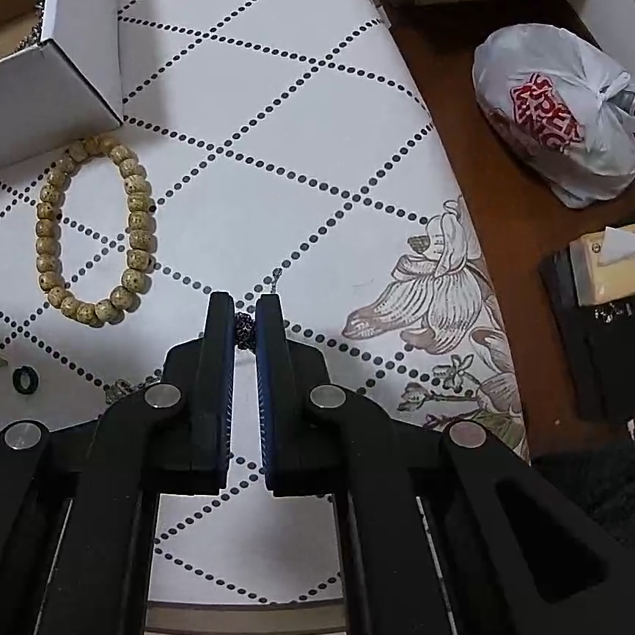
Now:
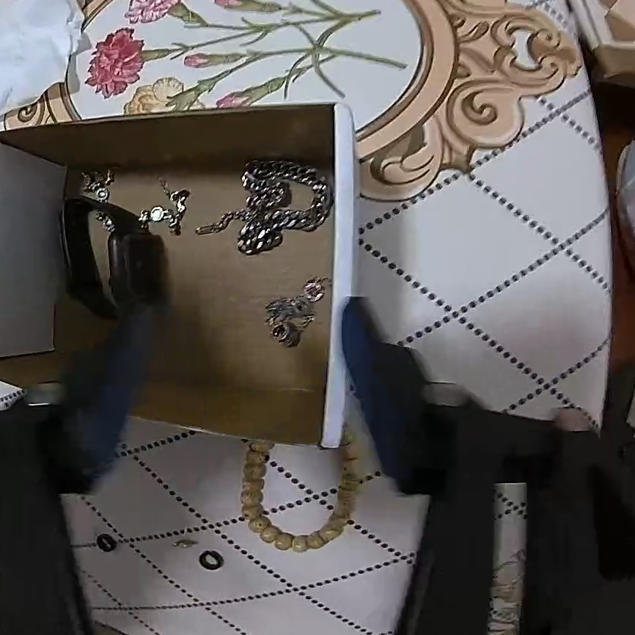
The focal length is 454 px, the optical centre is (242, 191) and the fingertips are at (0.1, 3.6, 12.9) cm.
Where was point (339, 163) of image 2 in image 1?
out of view
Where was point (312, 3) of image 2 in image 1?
out of view
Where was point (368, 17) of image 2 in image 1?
out of view
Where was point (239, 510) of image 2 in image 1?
[42, 294]
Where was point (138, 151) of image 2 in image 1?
out of view
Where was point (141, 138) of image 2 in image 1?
out of view
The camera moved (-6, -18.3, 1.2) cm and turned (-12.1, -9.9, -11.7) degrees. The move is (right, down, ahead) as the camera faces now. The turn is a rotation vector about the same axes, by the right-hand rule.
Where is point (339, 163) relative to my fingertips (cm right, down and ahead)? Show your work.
In image 1: out of view, so can't triangulate
Depth by eye ≈ 14.9 cm
Right of the camera = (x - centre x) × depth / focal length = (339 - 242) × 14.9 / 454 = 3.2 cm
Down from the camera = (y - centre y) × depth / focal length = (163 - 191) × 14.9 / 454 = -0.9 cm
Offset = (right, down, depth) - fingertips = (3.2, -0.9, 14.9) - (0.1, 3.6, 12.9) = (3.1, -4.5, 2.0) cm
Is that point where the fingertips would close? no
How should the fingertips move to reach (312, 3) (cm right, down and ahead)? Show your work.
In image 1: out of view, so can't triangulate
Depth by eye ≈ 24.4 cm
Right of the camera ≈ 4.0 cm
Down from the camera ≈ -10.9 cm
Offset = (right, down, depth) - fingertips = (4.0, -10.9, 24.4) - (0.1, 3.6, 12.9) = (3.9, -14.5, 11.5) cm
Is that point where the fingertips would close? no
